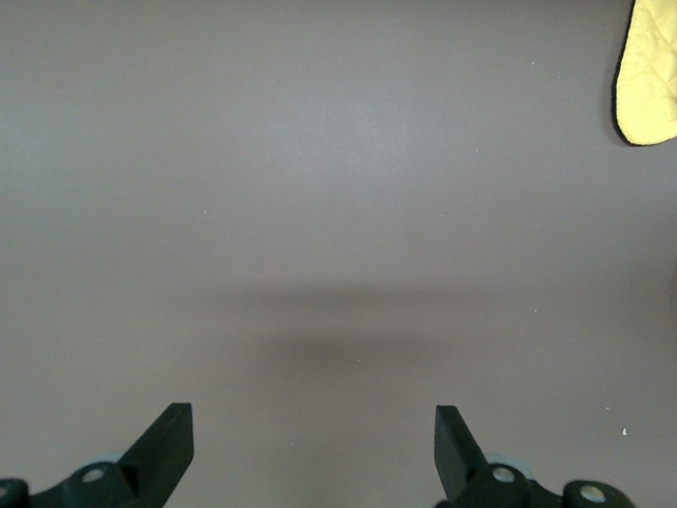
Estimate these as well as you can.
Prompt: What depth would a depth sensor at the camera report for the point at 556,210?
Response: The picture puts the point at 556,210 at a depth of 54.4cm.

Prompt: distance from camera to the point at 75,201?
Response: The distance between the lens and the point at 75,201 is 56.3cm.

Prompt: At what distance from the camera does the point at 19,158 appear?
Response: In camera coordinates, the point at 19,158 has a depth of 55.6cm.

